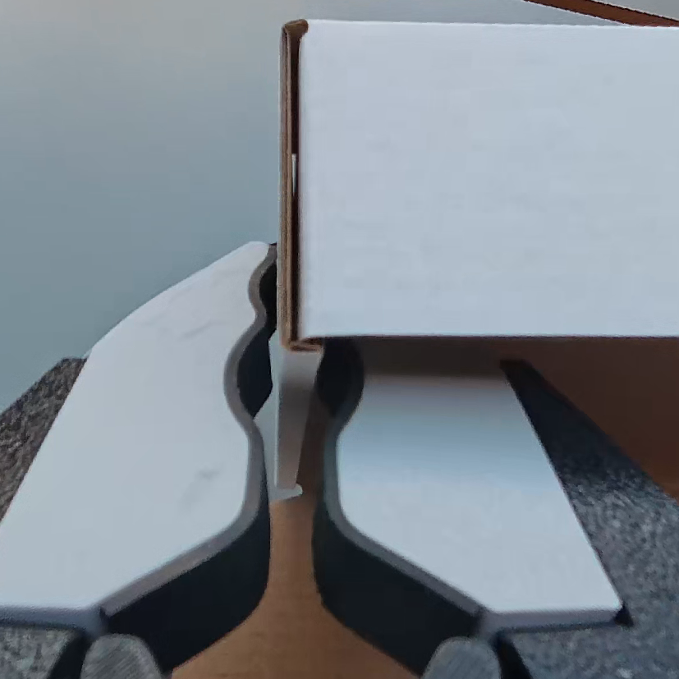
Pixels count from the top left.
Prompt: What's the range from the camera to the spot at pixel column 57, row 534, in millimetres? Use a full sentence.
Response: Looking through the camera, the spot at pixel column 57, row 534 is about 69 mm away.

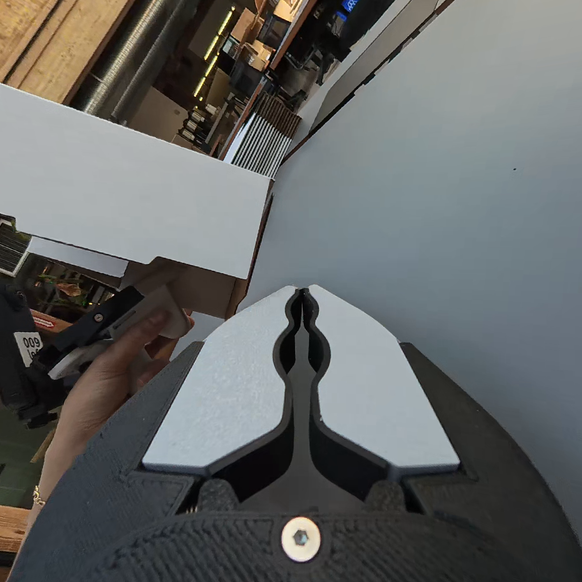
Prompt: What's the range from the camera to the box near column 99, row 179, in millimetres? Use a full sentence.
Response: Looking through the camera, the box near column 99, row 179 is about 118 mm away.

